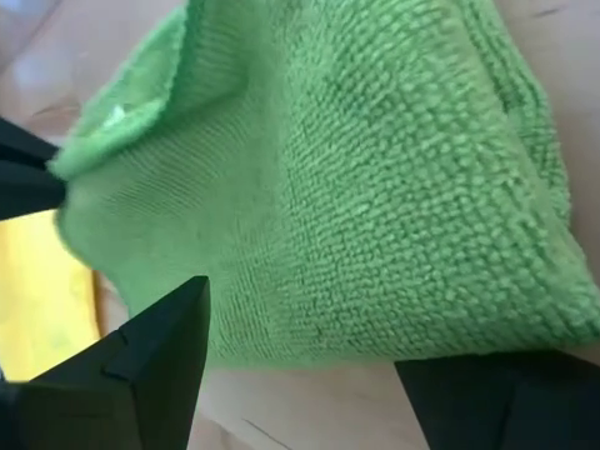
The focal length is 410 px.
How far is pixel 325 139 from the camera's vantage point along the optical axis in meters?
0.088

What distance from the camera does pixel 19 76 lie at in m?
0.276

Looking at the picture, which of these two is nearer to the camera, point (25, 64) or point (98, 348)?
point (98, 348)

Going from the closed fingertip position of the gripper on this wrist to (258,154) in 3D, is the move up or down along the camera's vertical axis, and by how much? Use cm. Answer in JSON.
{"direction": "up", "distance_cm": 3.8}

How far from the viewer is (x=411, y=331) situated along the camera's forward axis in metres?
0.079

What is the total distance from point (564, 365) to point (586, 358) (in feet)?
0.064

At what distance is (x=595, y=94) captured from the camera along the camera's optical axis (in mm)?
72

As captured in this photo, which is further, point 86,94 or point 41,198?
point 86,94

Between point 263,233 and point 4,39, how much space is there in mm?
309

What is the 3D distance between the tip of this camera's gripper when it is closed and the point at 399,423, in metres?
0.042

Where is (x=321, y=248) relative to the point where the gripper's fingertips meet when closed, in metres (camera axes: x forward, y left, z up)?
(-0.017, -0.003, 0.013)

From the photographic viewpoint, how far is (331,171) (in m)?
0.088

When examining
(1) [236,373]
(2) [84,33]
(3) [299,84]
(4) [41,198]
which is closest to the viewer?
(3) [299,84]

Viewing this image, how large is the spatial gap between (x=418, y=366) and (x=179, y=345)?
5.1 cm

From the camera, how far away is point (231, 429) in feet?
0.542

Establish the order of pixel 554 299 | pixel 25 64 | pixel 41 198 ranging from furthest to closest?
pixel 25 64 > pixel 41 198 > pixel 554 299

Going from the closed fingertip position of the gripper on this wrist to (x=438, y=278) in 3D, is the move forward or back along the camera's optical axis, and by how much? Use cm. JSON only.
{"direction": "back", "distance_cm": 3.7}

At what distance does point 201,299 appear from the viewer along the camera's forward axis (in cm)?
9.2

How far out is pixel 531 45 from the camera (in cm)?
7.7

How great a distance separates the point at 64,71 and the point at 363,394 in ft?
0.748

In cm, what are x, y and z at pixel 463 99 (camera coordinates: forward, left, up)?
(6.9, -2.7, 2.1)

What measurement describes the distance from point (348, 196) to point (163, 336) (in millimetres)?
45

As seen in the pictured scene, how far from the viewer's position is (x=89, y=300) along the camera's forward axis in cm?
24.0

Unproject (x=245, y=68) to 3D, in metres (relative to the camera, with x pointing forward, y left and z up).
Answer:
(0.113, 0.015, 0.044)

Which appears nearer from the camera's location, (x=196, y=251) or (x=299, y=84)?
(x=299, y=84)

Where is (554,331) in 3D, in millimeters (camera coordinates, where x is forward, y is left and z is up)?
(64, -38, -16)

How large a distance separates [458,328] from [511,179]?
0.085 feet
